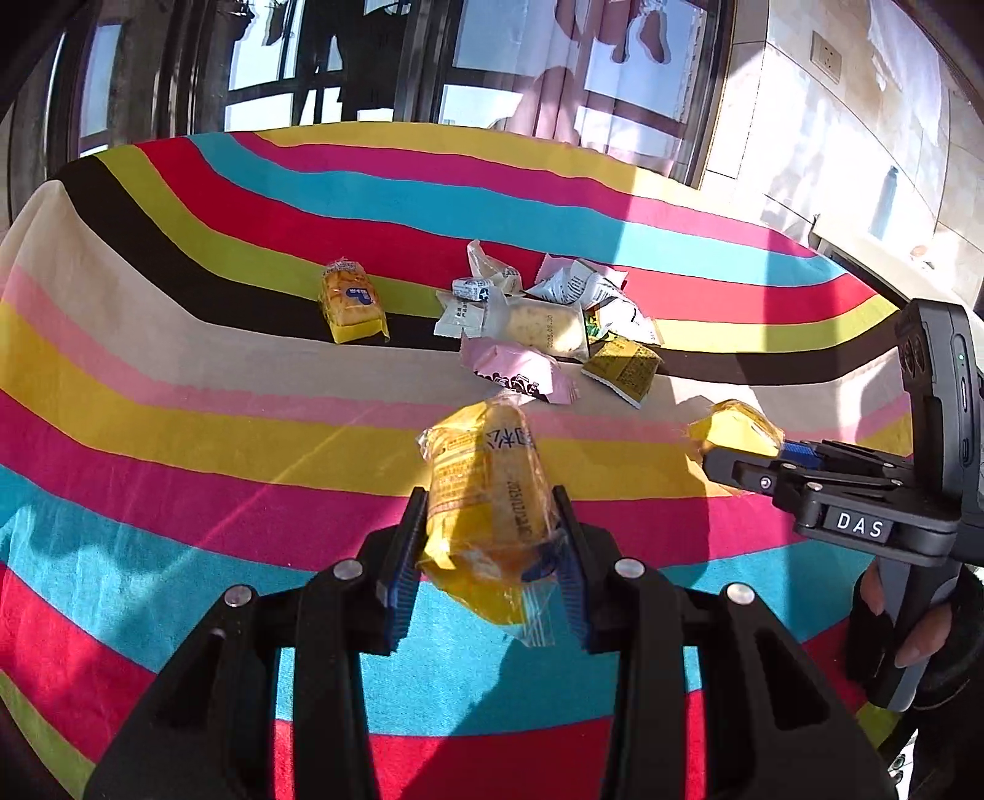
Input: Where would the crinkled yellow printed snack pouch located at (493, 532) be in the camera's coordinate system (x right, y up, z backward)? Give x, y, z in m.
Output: (0.001, -0.032, -0.093)
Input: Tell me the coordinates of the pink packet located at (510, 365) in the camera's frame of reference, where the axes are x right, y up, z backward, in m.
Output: (0.012, 0.024, -0.229)
